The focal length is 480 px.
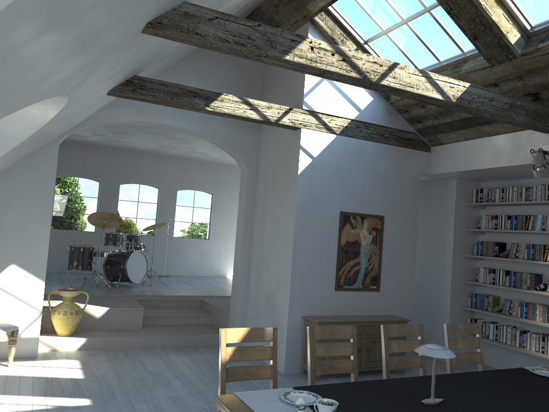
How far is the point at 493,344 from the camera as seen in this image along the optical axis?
7040 mm

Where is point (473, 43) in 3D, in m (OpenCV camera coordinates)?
(2.10, -1.71, 5.01)

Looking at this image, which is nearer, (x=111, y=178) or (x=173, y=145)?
(x=173, y=145)

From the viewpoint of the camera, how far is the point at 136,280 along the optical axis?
914cm

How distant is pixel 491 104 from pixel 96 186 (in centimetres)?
899

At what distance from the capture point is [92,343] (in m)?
6.34

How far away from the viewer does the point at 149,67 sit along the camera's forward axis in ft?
17.6

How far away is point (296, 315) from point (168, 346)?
2067 millimetres

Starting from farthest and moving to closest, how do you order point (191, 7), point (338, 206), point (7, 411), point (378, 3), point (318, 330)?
point (338, 206), point (378, 3), point (7, 411), point (318, 330), point (191, 7)

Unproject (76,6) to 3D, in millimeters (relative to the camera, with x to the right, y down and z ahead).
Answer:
(-883, -890, 2118)

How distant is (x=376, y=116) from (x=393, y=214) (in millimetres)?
1398

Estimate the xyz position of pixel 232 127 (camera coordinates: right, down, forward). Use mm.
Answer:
(-613, -1151, 7013)

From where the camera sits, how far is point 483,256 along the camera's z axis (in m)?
6.97

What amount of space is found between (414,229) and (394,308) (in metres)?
1.17

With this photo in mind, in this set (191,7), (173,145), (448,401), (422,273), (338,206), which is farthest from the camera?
(173,145)

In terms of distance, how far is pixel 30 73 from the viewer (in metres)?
2.63

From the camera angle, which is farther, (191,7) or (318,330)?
(318,330)

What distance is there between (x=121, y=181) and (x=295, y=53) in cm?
841

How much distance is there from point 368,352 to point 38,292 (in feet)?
13.7

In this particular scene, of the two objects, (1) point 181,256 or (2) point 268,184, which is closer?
(2) point 268,184

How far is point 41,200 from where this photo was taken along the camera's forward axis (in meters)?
5.87

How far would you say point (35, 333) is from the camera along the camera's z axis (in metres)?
5.81

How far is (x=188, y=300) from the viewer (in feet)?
27.4
